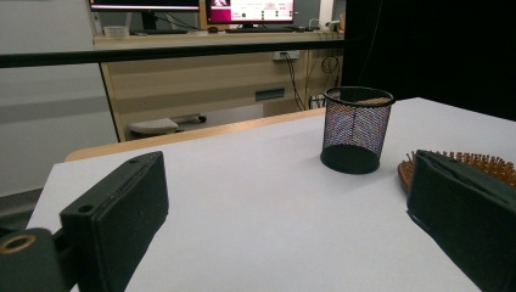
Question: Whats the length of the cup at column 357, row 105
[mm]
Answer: Probably 124 millimetres.

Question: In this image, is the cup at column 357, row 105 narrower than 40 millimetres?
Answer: no

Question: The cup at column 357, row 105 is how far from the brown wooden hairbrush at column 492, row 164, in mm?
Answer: Approximately 205 millimetres.

